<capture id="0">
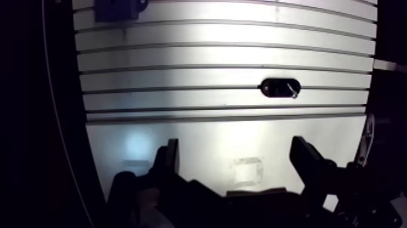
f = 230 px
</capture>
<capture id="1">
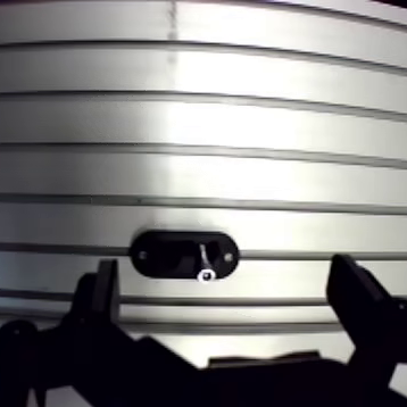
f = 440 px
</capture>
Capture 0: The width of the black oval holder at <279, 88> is 4.6 centimetres.
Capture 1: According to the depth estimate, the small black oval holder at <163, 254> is 41.0 centimetres from the camera.
